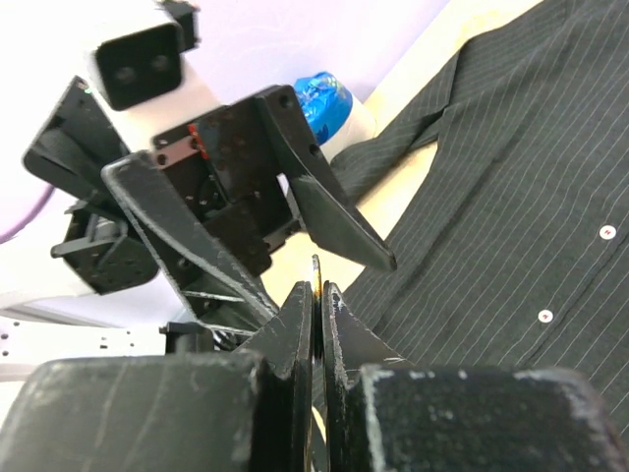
Looking at the spot at pixel column 3, row 275 and the spot at pixel column 433, row 328, what sits nearer the lens is the spot at pixel column 3, row 275.
The spot at pixel column 467, row 122 appears at a camera distance of 46.3 centimeters.
The distance between the lens and the spot at pixel column 477, row 263 is 39.8 centimeters.
Looking through the camera, the spot at pixel column 549, row 181 is about 38.0 centimeters away.
The spot at pixel column 285, row 237 has a depth from the camera of 26.3 centimeters.
